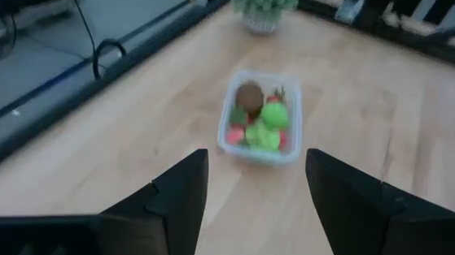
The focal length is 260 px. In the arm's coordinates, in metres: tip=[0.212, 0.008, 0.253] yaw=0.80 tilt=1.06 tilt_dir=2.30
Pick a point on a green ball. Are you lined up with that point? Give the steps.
Green ball: at (274, 111)
Going straight down, the gripper lands: below the picture
Gap right in the picture ≈ 0.076 m
Gap up in the picture ≈ 0.226 m
Picture right, in the arm's axes = (cos(yaw), sin(yaw)) = (cos(0.80), sin(0.80)) = (0.697, 0.717)
Picture up, in the arm's axes = (-sin(yaw), cos(yaw)) = (-0.717, 0.697)
Move = gap right * picture right + gap up * picture up = 0.076 * (0.697, 0.717) + 0.226 * (-0.717, 0.697) = (-0.109, 0.212) m
New position = tip + move = (0.212, 0.008) + (-0.109, 0.212) = (0.103, 0.220) m
Length of the move = sqrt((-0.109)^2 + 0.212^2) = 0.238 m
Lined up (within 0.02 m)? 0.238 >= 0.02, so no
